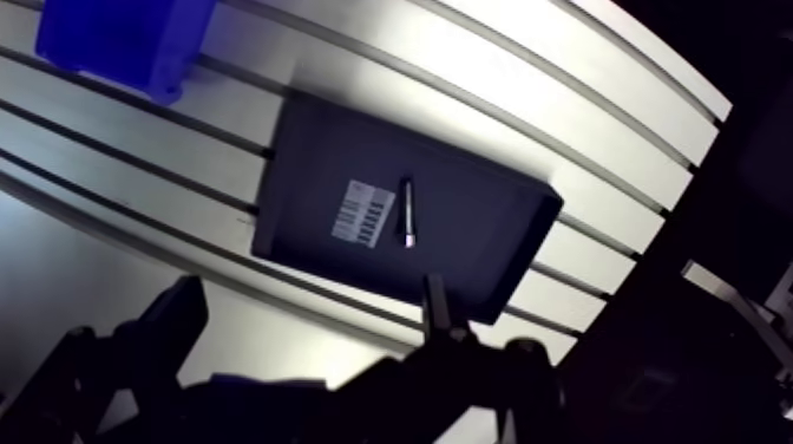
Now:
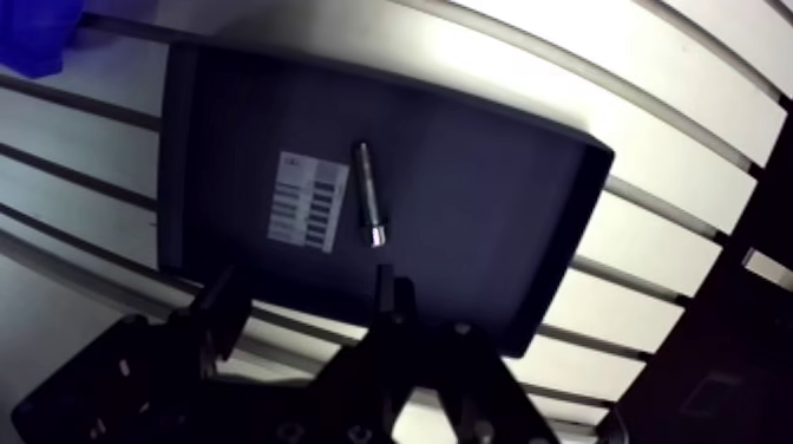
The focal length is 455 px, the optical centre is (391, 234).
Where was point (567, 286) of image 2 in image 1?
[525, 281]
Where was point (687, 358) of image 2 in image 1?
[626, 354]
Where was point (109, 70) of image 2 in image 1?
[218, 102]
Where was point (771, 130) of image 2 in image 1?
[679, 187]
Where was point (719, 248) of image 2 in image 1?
[633, 263]
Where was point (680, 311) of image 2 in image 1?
[603, 303]
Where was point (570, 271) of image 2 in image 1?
[528, 271]
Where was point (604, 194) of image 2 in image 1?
[555, 224]
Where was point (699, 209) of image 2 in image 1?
[621, 236]
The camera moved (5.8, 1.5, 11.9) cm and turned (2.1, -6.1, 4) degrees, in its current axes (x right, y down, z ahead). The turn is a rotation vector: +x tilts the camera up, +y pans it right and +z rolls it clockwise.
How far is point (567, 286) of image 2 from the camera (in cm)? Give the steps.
In image 1: (525, 281)
Lens distortion: too large to triangulate
Depth ~ 25.4 cm
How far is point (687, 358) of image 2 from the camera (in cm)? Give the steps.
In image 1: (626, 354)
Lens distortion: too large to triangulate
Depth ~ 139.6 cm
